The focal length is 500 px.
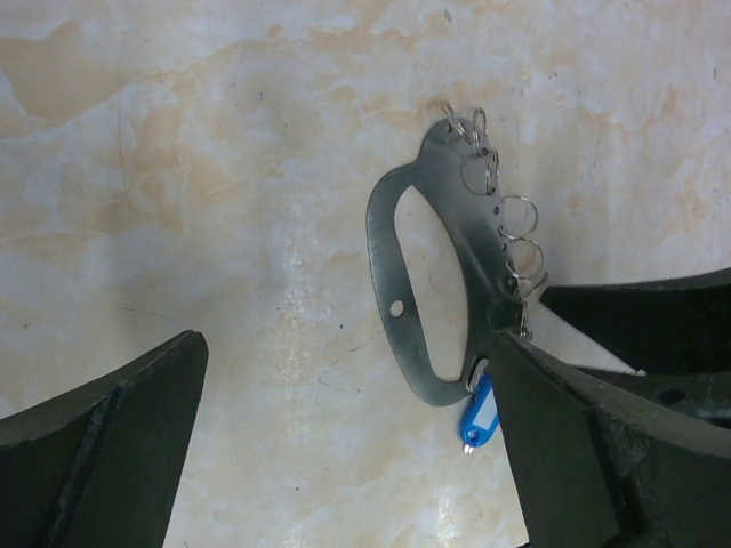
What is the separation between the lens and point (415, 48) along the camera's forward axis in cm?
22.3

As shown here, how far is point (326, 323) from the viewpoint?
21.5 cm

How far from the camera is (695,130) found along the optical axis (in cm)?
34.8

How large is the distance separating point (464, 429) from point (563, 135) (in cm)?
17.2

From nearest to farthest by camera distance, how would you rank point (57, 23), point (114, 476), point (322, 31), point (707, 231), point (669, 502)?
point (669, 502) → point (114, 476) → point (57, 23) → point (322, 31) → point (707, 231)

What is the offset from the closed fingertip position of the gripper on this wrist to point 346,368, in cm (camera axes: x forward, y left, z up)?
(7.5, 0.3, -2.3)

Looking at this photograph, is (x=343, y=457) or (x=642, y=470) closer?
(x=642, y=470)

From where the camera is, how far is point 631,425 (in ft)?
0.259

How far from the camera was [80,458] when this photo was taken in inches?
3.03

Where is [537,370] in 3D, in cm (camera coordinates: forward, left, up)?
(11.1, -3.8, -2.2)

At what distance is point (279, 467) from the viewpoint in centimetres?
21.2

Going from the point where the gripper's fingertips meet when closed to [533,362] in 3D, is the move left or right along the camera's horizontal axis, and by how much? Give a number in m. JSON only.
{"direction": "right", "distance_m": 0.045}

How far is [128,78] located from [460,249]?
0.538 ft

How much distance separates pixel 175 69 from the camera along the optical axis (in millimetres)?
172

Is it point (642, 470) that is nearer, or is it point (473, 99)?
point (642, 470)

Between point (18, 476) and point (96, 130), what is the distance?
5.21 inches

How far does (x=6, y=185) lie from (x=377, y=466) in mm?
192

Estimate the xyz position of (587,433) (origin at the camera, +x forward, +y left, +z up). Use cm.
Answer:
(8.8, -3.9, -2.8)

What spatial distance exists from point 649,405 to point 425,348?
156 millimetres

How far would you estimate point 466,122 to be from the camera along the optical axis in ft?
0.797

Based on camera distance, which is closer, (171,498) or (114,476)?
(114,476)

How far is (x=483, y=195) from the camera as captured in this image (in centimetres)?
25.4

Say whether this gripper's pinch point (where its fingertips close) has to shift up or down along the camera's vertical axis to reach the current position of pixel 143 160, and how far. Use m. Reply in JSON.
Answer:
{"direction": "up", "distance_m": 0.059}

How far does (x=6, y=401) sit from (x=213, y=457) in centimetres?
7.6

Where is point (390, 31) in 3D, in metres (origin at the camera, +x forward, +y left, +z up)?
(0.215, -0.010, 0.106)

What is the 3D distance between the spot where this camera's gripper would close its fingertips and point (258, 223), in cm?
7.0

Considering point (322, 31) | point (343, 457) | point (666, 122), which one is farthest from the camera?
point (666, 122)
